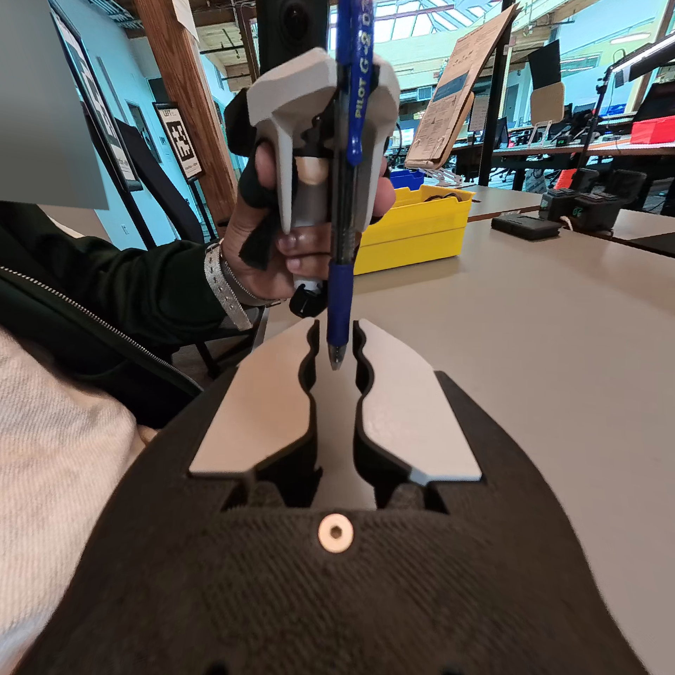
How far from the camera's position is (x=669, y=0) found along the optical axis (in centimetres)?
435.7

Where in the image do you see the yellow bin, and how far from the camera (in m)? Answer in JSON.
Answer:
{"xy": [420, 226], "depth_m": 0.464}

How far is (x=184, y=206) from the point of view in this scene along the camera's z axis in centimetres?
108.7

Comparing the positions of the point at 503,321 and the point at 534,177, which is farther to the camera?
the point at 534,177

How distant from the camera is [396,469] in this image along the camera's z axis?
67 millimetres

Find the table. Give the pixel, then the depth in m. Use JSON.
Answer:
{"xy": [510, 328], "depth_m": 0.315}

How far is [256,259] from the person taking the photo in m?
0.163

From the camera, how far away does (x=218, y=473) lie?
64 millimetres

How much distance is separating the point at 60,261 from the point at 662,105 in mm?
3983

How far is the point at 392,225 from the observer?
45.6cm

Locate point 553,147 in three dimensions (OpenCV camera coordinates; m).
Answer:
(1.516, -1.331, 1.987)

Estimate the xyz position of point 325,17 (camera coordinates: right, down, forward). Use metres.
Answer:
(-0.008, -0.200, 0.177)

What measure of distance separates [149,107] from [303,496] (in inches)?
249.15

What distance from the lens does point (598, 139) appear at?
79.48 inches

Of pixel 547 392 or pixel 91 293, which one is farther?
pixel 91 293

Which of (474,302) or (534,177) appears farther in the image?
(534,177)

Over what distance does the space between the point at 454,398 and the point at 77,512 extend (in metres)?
0.239

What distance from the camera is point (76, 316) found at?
0.239 metres

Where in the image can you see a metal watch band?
(223, 284)

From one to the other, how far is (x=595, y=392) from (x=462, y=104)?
1117 millimetres
